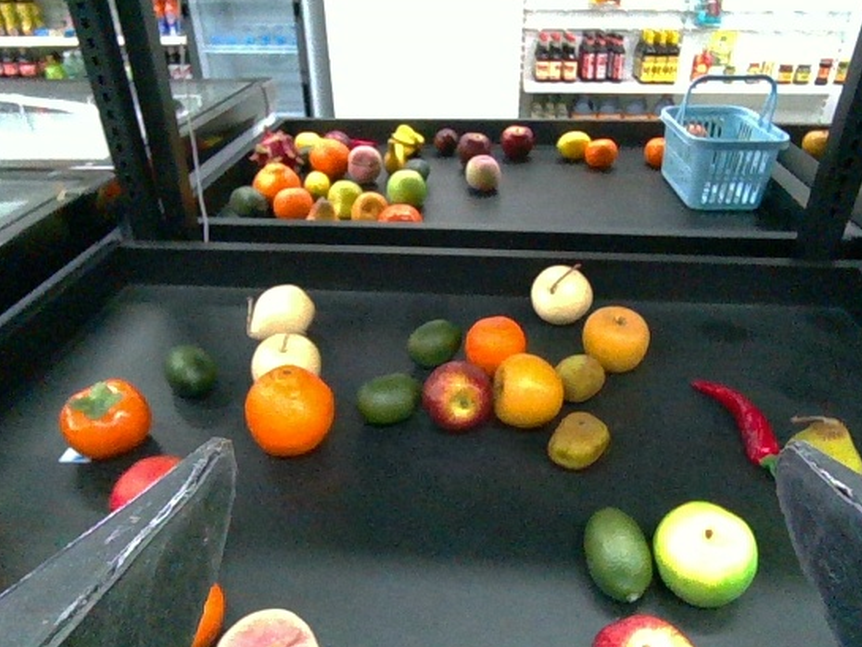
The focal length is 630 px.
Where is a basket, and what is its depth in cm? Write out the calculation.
Location: (722, 168)
Edge pixels: (666, 142), (788, 142)
Size in the image = 788 − 666 = 122 px
True size ≈ 24.4 cm
Distance from the camera = focal length × true size / size in the image = 630 × 24.4 / 122 = 126.0 cm
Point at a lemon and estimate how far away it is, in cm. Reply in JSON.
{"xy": [573, 141], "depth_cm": 156.8}
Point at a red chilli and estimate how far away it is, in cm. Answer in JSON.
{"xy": [753, 424], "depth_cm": 70.1}
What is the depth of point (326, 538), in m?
0.619
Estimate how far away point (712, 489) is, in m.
0.656
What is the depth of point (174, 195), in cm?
104.9
